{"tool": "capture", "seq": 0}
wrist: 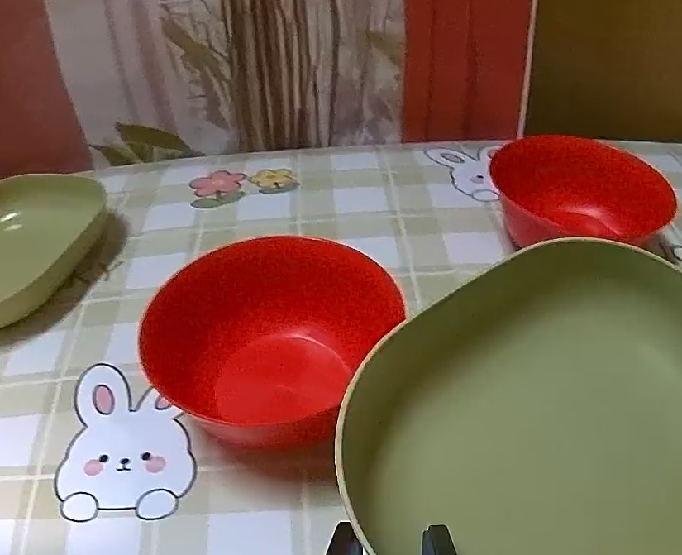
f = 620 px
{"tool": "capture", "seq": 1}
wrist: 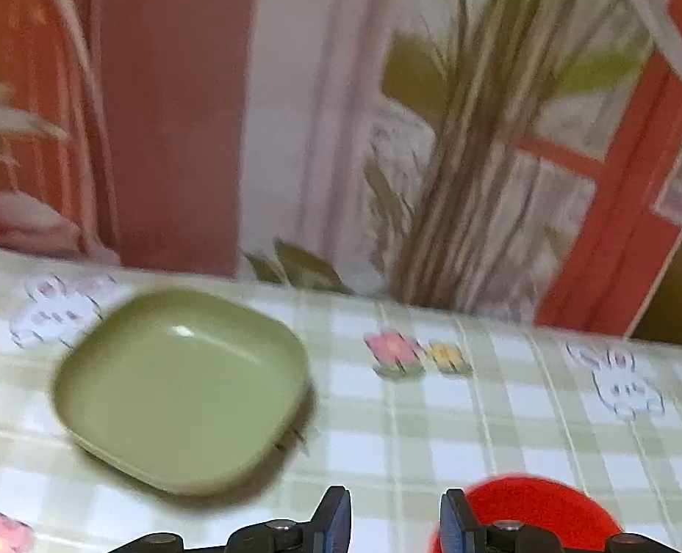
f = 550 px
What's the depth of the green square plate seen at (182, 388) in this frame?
Measured from the camera, the green square plate seen at (182, 388) is 13.7 inches away.

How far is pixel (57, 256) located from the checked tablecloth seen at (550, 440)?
The checked tablecloth seen at (550, 440) lies at a distance from pixel (57, 256) of about 18.4 inches.

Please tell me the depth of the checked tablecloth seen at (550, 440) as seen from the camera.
Measured from the camera, the checked tablecloth seen at (550, 440) is 14.4 inches away.

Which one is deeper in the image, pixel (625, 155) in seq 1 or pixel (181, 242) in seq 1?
Given pixel (181, 242) in seq 1 and pixel (625, 155) in seq 1, the farther one from the lens is pixel (181, 242) in seq 1.

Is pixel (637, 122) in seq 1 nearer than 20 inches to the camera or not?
Yep.

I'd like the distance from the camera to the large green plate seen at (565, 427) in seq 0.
The estimated depth of the large green plate seen at (565, 427) in seq 0 from the camera is 7.2 inches.

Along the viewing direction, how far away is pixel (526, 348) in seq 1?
Pixel (526, 348) in seq 1 sits 17.8 inches from the camera.

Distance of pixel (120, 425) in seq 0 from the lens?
The camera sees pixel (120, 425) in seq 0 at a depth of 11.6 inches.

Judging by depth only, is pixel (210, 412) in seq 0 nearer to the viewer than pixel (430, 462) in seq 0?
Nope.

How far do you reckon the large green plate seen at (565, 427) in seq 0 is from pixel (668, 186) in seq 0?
The distance separating the large green plate seen at (565, 427) in seq 0 and pixel (668, 186) in seq 0 is roughly 9.7 inches.

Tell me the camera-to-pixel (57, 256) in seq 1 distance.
From the lens, pixel (57, 256) in seq 1 is about 19.2 inches away.

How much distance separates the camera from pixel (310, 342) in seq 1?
Pixel (310, 342) in seq 1 sits 16.4 inches from the camera.

